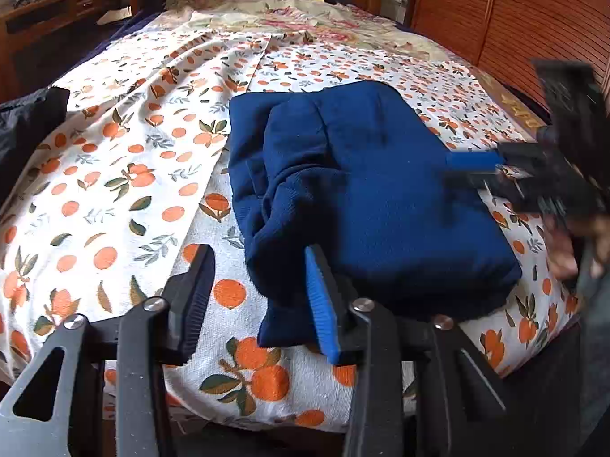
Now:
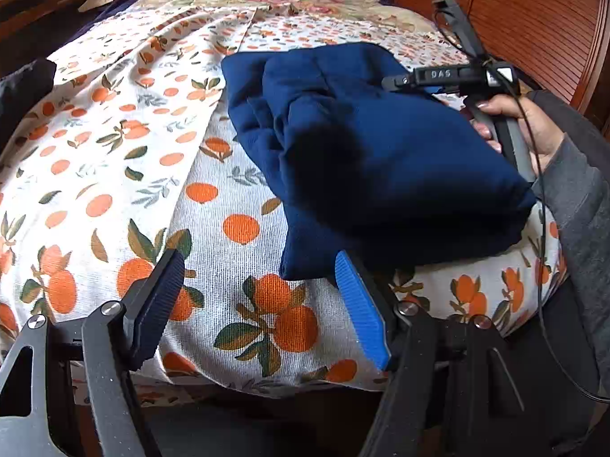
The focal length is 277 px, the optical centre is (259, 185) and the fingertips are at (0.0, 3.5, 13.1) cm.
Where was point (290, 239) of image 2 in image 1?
[268, 314]
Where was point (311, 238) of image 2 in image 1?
[287, 312]
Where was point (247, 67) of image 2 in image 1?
[252, 114]
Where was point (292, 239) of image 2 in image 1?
[269, 314]
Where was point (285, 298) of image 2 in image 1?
[262, 357]
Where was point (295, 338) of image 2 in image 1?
[269, 390]
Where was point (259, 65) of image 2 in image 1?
[264, 113]
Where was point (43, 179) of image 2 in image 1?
[55, 220]
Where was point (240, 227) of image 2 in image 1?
[228, 293]
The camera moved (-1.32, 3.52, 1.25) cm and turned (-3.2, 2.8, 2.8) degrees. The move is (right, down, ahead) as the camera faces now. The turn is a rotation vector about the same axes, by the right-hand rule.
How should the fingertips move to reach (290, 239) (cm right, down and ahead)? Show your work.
In image 1: (268, 314)
Lens distortion: too large to triangulate
Depth by eye ≈ 13.2 cm
Right of the camera = (x − centre x) × depth ÷ focal length = (290 − 259) × 13.2 ÷ 277 = 1.5 cm
Down from the camera = (y − centre y) × depth ÷ focal length = (239 − 185) × 13.2 ÷ 277 = 2.6 cm
Offset = (right, down, depth) − fingertips = (1.5, 2.6, 13.2) − (0.0, 3.5, 13.1) = (1.5, -0.9, 0.1) cm
Between the fingers? yes
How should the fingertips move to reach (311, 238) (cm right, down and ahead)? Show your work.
In image 1: (287, 312)
Lens distortion: too large to triangulate
Depth by eye ≈ 13.3 cm
Right of the camera = (x − centre x) × depth ÷ focal length = (311 − 259) × 13.3 ÷ 277 = 2.5 cm
Down from the camera = (y − centre y) × depth ÷ focal length = (238 − 185) × 13.3 ÷ 277 = 2.5 cm
Offset = (right, down, depth) − fingertips = (2.5, 2.5, 13.3) − (0.0, 3.5, 13.1) = (2.5, -1.0, 0.2) cm
Between the fingers? maybe
